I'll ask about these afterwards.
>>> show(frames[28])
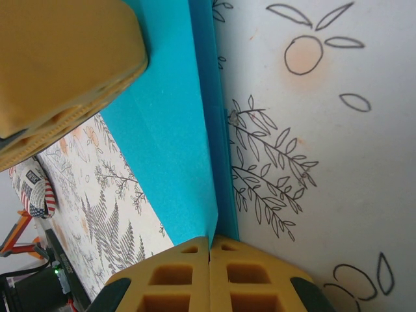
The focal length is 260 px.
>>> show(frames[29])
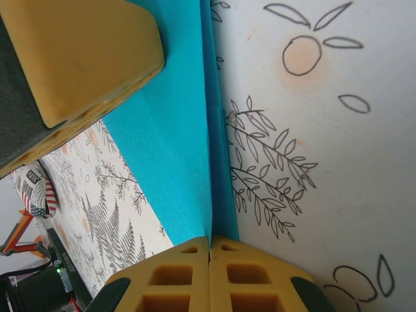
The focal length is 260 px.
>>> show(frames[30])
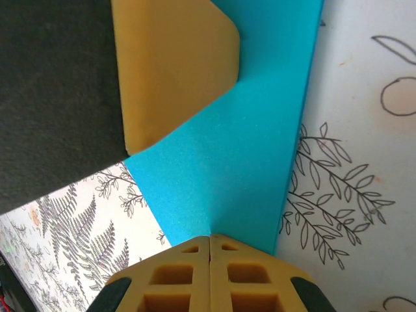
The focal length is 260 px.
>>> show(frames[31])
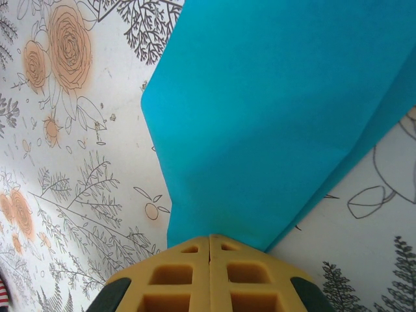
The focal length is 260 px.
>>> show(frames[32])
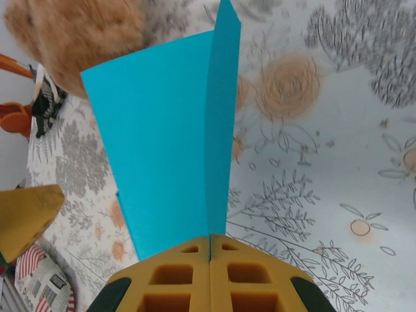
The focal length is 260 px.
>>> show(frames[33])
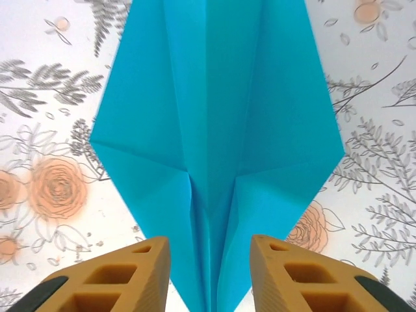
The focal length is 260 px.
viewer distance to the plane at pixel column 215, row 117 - 12.5 centimetres
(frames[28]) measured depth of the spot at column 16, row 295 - 34.6 centimetres
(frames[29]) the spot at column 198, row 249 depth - 8.0 centimetres
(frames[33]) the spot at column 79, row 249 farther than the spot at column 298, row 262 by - 9.0 centimetres
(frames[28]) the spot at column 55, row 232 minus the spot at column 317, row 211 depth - 35.5 centimetres
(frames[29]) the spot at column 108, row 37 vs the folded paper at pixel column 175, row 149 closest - the spot at column 108, row 37
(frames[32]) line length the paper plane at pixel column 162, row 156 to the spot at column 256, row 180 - 7.8 centimetres
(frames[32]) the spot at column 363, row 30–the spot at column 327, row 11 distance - 2.4 centimetres
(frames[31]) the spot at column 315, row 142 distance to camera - 6.4 centimetres
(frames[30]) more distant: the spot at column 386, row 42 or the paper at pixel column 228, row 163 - the paper at pixel column 228, row 163
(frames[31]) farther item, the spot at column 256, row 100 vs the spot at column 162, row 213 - the spot at column 162, row 213
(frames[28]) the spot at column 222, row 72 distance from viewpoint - 7.1 centimetres
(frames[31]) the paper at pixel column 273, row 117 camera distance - 6.8 centimetres
